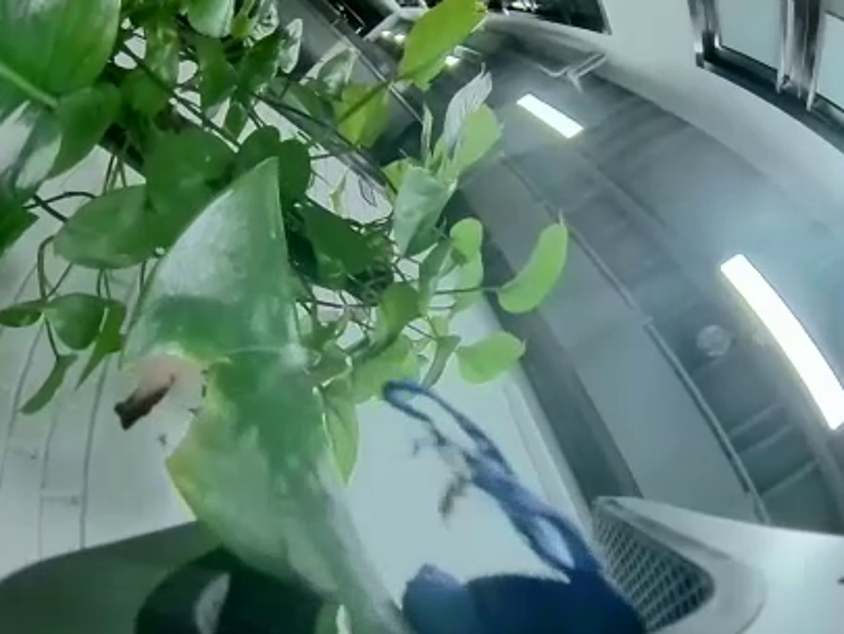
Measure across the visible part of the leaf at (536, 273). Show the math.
Physical size ≈ 15.4 cm
Edge pixels: (509, 311), (567, 232)
Size in the image = √((567 - 509)² + (311 - 232)²) = 98 px
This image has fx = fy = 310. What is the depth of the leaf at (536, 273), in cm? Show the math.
Depth = focal length · physical size / size in the image = 310 · 15.4 / 98 = 48.7 cm
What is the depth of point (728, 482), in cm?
150.5
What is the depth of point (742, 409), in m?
1.73
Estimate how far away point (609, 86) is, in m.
3.11
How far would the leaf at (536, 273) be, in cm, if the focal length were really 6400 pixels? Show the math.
Depth = focal length · physical size / size in the image = 6400 · 15.4 / 98 = 1005.7 cm
